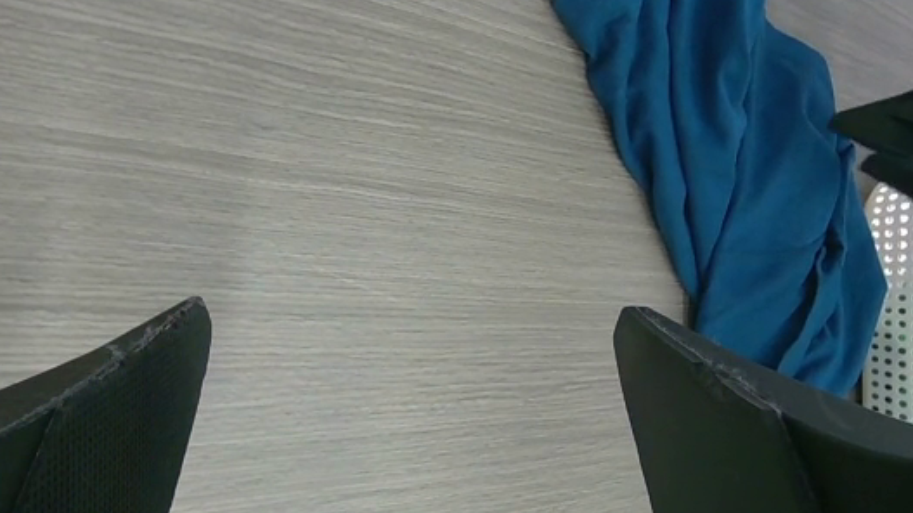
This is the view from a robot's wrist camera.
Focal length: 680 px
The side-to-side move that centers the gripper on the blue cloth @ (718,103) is 19 cm right.
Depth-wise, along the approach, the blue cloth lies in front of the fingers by 25 cm.
